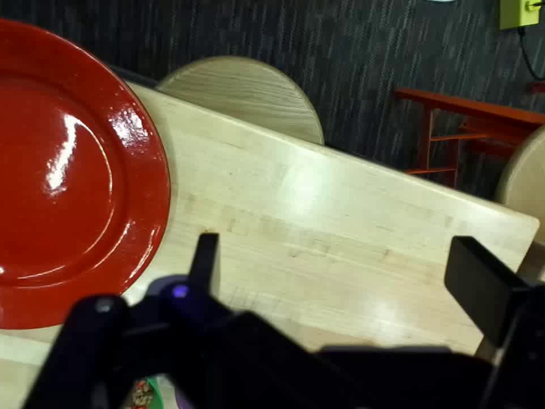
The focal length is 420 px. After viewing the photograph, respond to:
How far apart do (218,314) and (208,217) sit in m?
0.301

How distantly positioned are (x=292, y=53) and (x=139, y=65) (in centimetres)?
49.9

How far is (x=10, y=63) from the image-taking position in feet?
1.061

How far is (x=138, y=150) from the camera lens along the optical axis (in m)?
0.357

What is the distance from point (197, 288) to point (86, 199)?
0.961ft

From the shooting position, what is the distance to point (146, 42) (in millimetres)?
1296

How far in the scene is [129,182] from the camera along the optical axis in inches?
14.42

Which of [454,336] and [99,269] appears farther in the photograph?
[454,336]

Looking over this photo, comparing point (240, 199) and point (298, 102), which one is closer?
point (240, 199)

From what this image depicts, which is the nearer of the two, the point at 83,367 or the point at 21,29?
the point at 83,367

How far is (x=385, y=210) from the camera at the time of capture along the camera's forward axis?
42.8 centimetres

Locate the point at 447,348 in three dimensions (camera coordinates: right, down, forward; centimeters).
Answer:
(20.0, 16.5, 48.3)

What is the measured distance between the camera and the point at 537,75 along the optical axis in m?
1.626

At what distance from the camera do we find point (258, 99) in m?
0.795

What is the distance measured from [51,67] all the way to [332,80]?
1.227m

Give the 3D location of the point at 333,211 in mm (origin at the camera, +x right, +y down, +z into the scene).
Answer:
(61, 7, 418)

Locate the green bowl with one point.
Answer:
[156, 401]

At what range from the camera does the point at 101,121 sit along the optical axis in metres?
0.351
